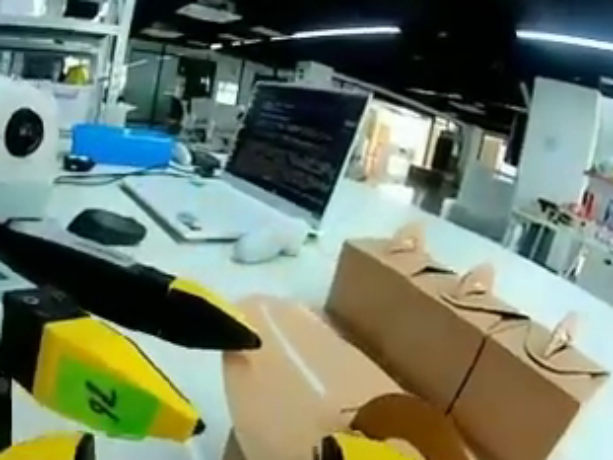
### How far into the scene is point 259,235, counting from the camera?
~55.8 cm

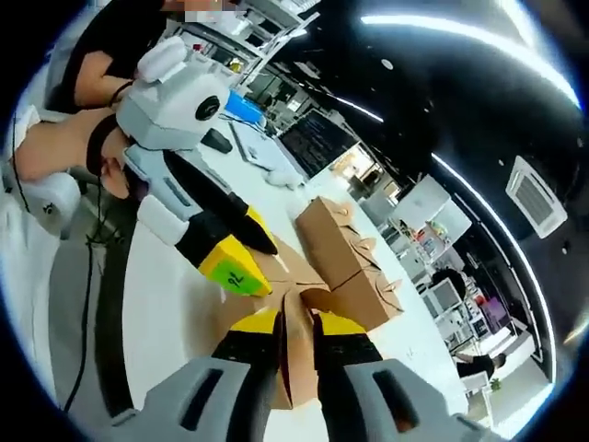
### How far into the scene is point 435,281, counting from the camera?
~207.3 cm

